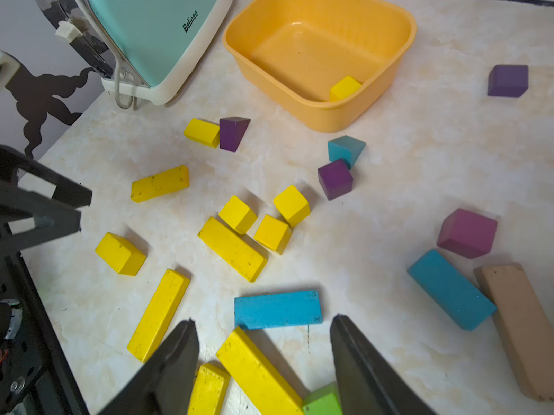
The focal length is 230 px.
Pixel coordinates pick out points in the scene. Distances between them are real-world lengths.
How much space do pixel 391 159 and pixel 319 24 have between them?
248mm

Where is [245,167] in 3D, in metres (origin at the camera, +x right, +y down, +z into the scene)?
(-0.046, -0.054, 0.328)

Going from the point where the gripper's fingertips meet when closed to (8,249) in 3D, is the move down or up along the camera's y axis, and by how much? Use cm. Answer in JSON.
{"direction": "up", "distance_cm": 2.3}

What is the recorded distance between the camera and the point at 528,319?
0.660 feet

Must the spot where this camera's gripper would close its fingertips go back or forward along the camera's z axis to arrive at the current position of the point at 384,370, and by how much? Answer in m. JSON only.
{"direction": "back", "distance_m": 0.028}

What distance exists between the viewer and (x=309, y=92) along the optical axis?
344 millimetres

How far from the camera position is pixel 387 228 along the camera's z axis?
10.27 inches

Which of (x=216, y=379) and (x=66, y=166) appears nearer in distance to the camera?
(x=216, y=379)

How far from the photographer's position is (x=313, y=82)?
13.70 inches

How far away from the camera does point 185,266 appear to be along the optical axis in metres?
0.297

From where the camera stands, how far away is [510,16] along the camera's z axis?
31.8cm

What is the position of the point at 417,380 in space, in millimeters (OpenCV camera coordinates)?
(121, 139, 213)

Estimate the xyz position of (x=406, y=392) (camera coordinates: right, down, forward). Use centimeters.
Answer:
(3.2, 4.3, 6.2)

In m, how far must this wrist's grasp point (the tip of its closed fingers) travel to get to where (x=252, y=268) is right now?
0.167

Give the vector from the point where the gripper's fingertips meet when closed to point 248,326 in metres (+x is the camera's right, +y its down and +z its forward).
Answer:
(-0.026, 0.067, 0.146)

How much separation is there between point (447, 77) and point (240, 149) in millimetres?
285

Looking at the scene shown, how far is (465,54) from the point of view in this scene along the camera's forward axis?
314mm

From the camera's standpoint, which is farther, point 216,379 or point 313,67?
point 313,67

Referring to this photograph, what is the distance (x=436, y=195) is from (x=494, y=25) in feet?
0.823

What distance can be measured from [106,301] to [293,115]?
0.350 metres

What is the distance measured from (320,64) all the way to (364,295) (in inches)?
12.26

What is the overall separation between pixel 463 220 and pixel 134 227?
39.8 cm

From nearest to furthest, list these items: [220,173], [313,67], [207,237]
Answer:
[207,237] < [220,173] < [313,67]

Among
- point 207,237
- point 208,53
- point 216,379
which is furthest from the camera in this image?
point 208,53

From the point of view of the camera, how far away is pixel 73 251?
0.345m

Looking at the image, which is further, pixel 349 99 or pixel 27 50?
pixel 27 50

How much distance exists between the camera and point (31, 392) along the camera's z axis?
0.923 ft
